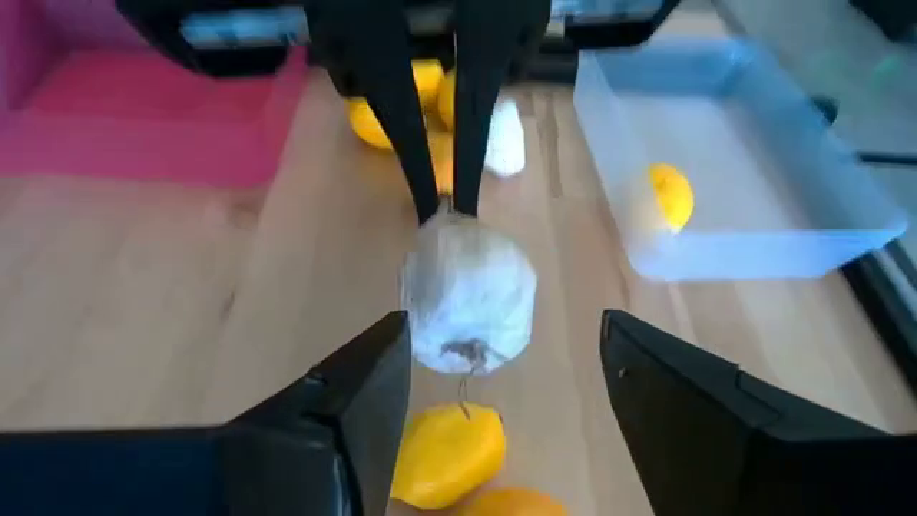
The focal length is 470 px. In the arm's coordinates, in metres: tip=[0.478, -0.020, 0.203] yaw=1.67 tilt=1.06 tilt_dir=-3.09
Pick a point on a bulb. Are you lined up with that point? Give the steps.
Bulb: pixel (470, 293)
Where the gripper would land if lowered vertically: (447, 498)
Offset right in the image: about -0.006 m (measured in the arm's xy plane; from this camera angle, the point appears right of the landing spot)
Offset up in the image: about 0.018 m
Image right, in the arm's axes = (cos(yaw), sin(yaw)) = (cos(1.67), sin(1.67)) = (-0.099, 0.995)
Image up, in the arm's axes = (-sin(yaw), cos(yaw)) = (-0.995, -0.099)
Move = offset right * image right + offset up * image up = -0.006 * (-0.099, 0.995) + 0.018 * (-0.995, -0.099) = (-0.017, -0.008) m
New position = tip + move = (0.478, -0.020) + (-0.017, -0.008) = (0.461, -0.028) m
Length of the move = sqrt((-0.017)^2 + (-0.008)^2) = 0.019 m
Lined up (within 0.02 m)? 0.019 < 0.02, so yes
